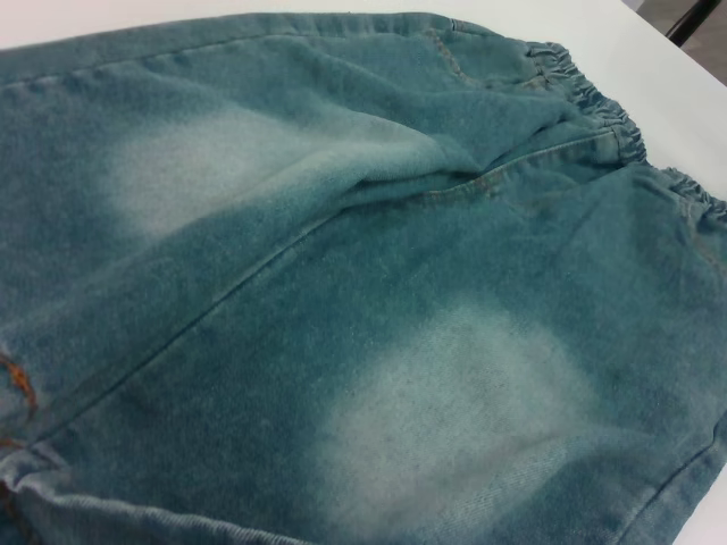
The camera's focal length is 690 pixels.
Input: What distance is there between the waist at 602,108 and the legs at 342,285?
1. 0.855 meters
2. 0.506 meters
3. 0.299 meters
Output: 3.
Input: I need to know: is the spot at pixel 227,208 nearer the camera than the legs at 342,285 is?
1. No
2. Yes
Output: 2.
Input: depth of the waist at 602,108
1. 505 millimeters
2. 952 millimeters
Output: 1.
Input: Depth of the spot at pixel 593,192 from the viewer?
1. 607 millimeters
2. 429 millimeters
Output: 2.
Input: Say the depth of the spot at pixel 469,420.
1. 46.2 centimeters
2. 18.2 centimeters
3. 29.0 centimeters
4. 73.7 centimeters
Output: 3.
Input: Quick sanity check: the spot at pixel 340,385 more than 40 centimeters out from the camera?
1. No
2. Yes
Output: 1.
